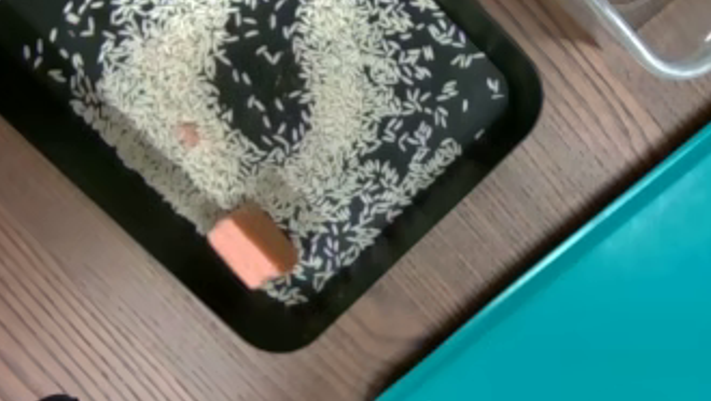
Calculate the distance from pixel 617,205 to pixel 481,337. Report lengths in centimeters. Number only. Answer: 9.9
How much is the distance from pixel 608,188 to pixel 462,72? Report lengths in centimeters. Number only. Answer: 9.7
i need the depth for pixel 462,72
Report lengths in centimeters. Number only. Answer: 34.3
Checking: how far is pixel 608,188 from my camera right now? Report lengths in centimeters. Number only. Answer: 35.0
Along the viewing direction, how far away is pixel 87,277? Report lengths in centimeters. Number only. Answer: 38.2
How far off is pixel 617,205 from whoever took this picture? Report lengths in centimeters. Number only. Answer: 33.8
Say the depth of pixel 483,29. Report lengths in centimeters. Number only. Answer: 33.3
